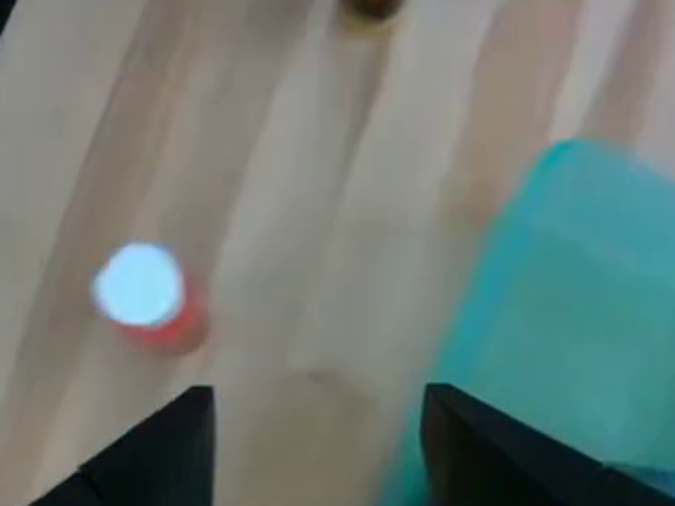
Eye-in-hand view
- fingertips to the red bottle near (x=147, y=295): 12.0 centimeters
